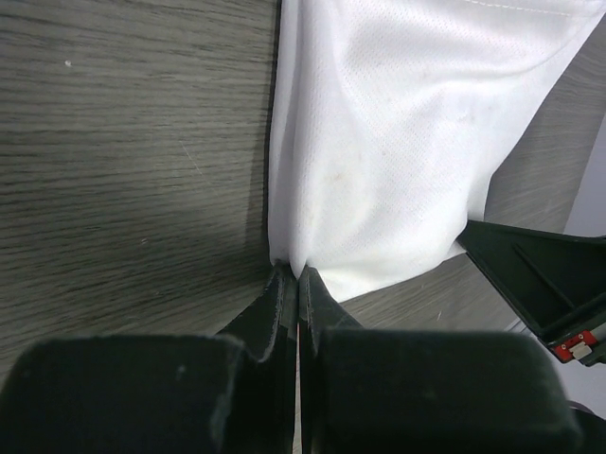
<question>Pick the farther one: point column 116, row 33 or point column 170, row 426.</question>
<answer>point column 116, row 33</answer>
<question>Pick the farther one: point column 561, row 97 or point column 399, row 384.</question>
<answer>point column 561, row 97</answer>
<question>Pick the farther one: point column 336, row 324 or point column 472, row 170.</question>
<answer>point column 472, row 170</answer>
<question>distance camera point column 32, row 197</question>
<answer>0.087m</answer>
<question>Straight-line distance, point column 170, row 426 to point column 561, row 97?</question>
<answer>0.409m</answer>
